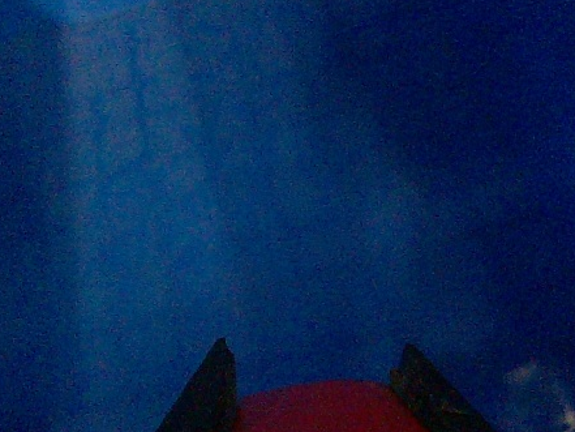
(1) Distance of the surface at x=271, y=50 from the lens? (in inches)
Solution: Approx. 13 inches.
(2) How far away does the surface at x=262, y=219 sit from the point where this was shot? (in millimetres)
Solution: Approx. 271 millimetres.
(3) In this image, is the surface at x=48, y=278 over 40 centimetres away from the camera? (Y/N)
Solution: N.
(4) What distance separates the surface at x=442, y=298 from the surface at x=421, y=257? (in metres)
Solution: Approx. 0.02 metres.
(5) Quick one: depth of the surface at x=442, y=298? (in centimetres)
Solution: Approx. 24 centimetres.
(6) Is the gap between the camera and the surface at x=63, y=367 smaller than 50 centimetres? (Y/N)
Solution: Y.
